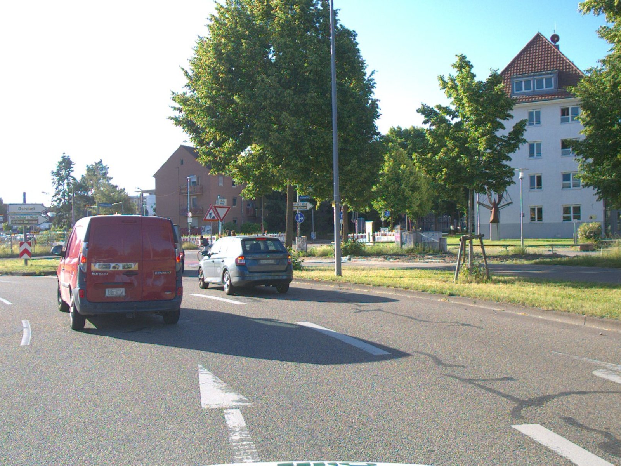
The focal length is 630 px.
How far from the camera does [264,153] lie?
24711 mm

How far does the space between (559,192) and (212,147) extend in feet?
129

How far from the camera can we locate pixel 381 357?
25.2 feet

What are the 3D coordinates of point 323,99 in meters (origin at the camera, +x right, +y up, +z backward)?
(0.44, 4.46, -21.89)

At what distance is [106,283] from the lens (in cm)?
916

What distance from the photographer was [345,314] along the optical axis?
11410mm

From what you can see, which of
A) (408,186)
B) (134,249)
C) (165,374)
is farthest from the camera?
(408,186)

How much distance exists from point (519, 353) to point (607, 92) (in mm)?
15591

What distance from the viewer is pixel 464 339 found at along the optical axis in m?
8.78

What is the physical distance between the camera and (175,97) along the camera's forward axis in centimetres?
2541

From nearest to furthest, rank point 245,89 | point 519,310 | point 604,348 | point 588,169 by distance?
point 604,348 < point 519,310 < point 245,89 < point 588,169

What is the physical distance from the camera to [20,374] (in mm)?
6753

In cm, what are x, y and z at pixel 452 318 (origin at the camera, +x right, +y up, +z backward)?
(244, -140, -1087)

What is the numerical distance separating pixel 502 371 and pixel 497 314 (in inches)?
179

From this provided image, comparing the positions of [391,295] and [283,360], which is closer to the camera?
[283,360]

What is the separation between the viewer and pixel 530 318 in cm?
1075

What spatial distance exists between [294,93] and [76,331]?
49.0ft

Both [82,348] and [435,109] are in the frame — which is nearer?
[82,348]

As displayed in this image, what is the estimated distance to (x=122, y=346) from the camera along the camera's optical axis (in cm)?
845

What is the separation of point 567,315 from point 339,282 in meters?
8.30

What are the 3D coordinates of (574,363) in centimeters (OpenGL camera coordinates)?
(302, -142, -726)

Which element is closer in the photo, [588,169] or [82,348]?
[82,348]

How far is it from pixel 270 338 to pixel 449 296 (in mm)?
6304
